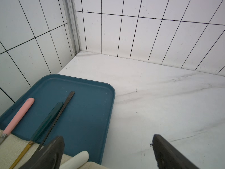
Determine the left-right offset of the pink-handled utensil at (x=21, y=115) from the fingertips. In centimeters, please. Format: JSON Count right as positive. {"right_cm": -18.4}
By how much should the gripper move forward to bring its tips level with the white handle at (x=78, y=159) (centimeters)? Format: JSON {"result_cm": 2.7}
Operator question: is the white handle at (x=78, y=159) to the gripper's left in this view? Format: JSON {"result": true}
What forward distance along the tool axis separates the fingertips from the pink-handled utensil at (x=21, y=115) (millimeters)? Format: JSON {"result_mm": 95}
